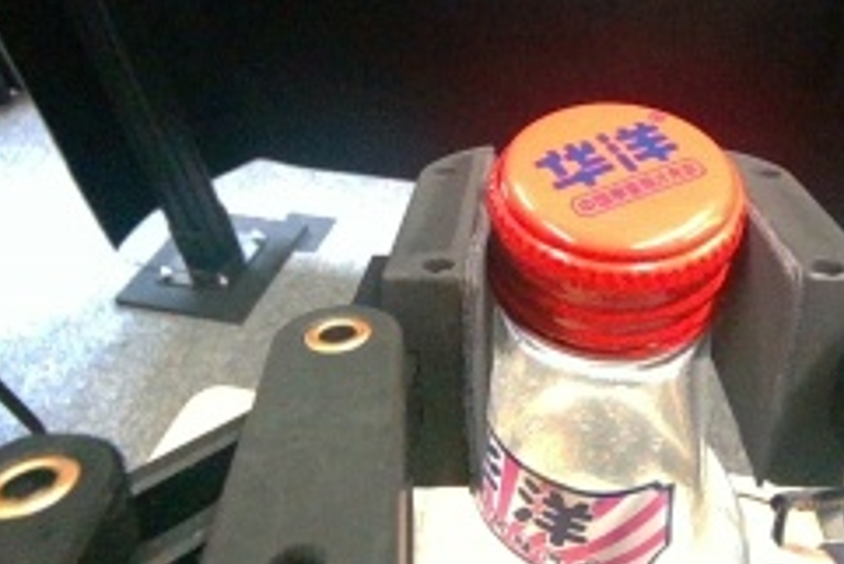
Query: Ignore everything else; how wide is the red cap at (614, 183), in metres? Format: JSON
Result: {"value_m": 0.028}
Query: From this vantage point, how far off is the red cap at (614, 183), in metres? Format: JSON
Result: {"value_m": 0.091}
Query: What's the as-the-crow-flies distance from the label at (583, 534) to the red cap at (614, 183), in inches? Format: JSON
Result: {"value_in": 1.8}
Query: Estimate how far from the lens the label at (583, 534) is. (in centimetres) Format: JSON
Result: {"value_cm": 9.6}
